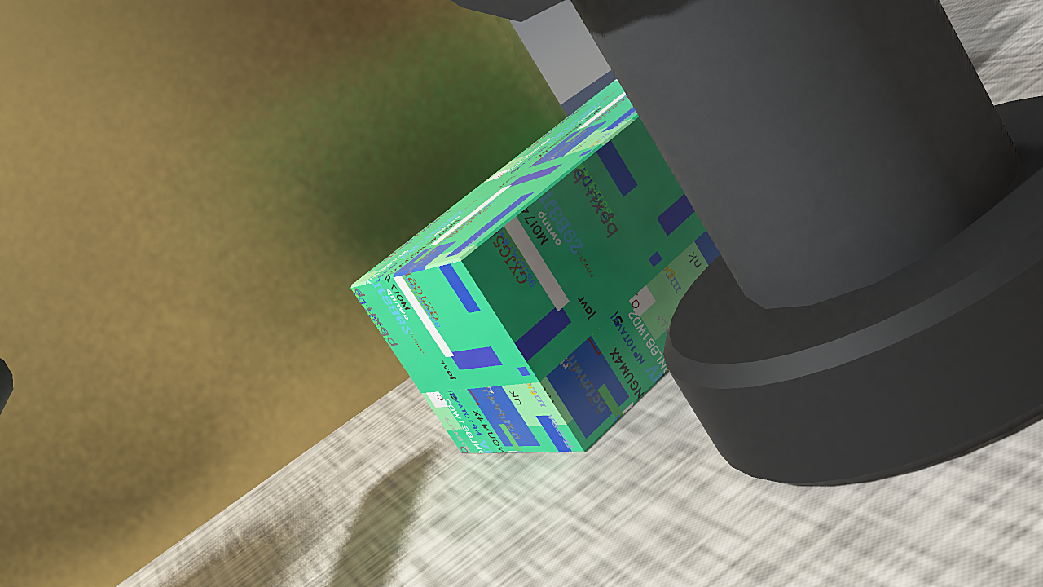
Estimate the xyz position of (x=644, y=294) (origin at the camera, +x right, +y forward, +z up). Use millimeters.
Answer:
(38, 431, 0)

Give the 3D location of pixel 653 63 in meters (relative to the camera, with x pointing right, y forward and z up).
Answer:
(0.029, 0.306, 0.051)

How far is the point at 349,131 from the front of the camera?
0.587 meters

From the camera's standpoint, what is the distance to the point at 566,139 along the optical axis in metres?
0.471

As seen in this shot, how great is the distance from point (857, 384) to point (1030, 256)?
0.143 feet

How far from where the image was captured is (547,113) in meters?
0.612

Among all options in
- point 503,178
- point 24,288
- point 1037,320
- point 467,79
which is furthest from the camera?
point 467,79

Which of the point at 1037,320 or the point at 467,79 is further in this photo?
the point at 467,79

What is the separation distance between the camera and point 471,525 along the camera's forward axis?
413 mm

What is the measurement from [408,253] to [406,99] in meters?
0.160

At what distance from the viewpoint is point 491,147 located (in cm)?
60.6

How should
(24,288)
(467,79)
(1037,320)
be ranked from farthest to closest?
(467,79), (24,288), (1037,320)

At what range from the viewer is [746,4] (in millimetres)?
290

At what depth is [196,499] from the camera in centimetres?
58.0

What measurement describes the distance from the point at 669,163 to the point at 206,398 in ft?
1.003

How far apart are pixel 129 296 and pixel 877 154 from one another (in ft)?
1.179

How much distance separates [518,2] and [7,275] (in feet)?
1.073

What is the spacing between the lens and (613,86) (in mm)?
513

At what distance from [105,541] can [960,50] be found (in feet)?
1.334

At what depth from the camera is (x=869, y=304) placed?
0.298 metres

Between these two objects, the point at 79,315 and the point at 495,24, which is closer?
the point at 79,315

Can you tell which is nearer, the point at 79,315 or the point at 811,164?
the point at 811,164

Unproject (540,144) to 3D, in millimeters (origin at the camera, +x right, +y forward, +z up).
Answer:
(7, 491, 53)
